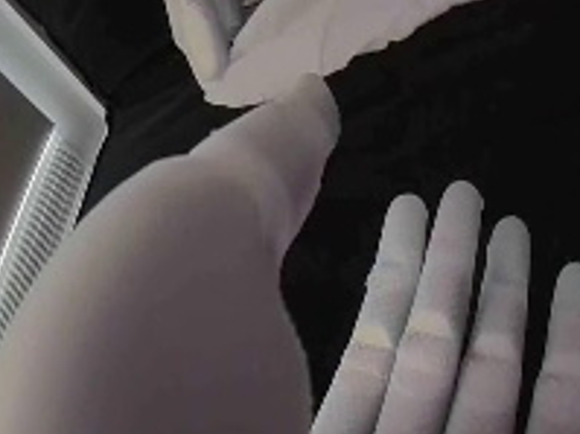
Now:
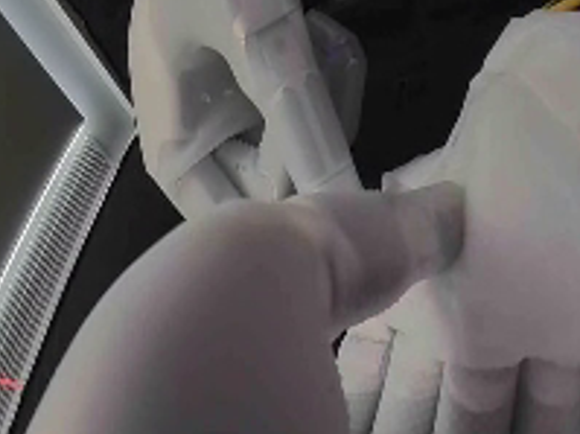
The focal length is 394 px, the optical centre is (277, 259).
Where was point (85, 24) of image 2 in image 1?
[47, 31]
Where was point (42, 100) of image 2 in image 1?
[11, 113]
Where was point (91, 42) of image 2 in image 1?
[54, 47]
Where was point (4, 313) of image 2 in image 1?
out of view
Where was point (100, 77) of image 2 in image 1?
[67, 80]
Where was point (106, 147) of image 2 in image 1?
[79, 149]
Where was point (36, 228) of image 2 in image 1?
[17, 240]
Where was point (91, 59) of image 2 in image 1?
[56, 65]
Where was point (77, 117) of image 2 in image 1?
[47, 124]
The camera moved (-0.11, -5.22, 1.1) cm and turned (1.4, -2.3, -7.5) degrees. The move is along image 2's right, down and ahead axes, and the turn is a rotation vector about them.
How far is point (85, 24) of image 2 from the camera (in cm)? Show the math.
In image 1: (47, 31)
Lens distortion: too large to triangulate
Depth ≈ 137.1 cm
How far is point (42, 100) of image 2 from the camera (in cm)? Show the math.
In image 1: (11, 113)
Lens distortion: too large to triangulate
Depth ≈ 127.5 cm
